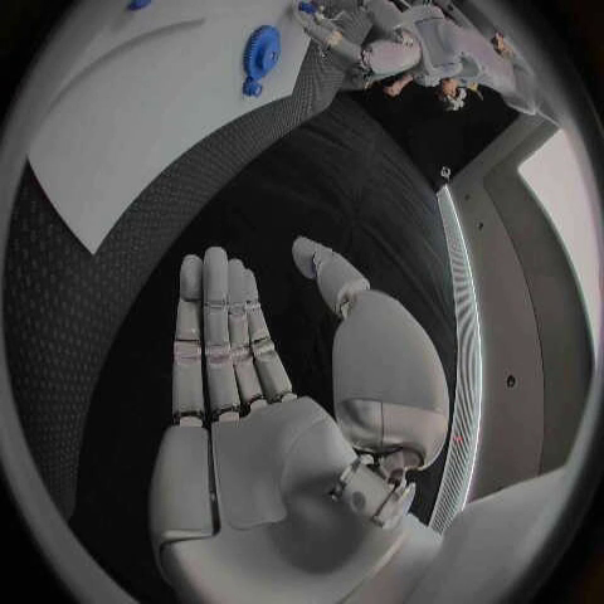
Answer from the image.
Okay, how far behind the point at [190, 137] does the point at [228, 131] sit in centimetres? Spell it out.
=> Five centimetres.
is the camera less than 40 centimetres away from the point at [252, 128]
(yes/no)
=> Yes.
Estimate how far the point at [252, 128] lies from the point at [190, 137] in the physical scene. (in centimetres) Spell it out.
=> Fourteen centimetres.
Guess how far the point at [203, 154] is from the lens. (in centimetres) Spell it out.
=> Seventeen centimetres.
